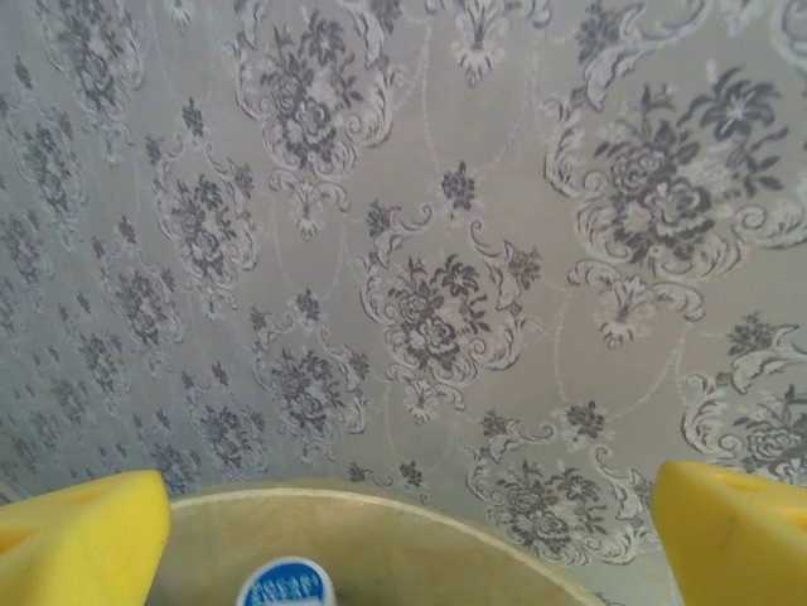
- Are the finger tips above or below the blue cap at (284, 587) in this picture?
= above
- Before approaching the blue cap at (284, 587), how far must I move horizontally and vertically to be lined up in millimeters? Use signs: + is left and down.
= [+40, +80]
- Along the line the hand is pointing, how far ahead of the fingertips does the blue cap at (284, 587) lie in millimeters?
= 35
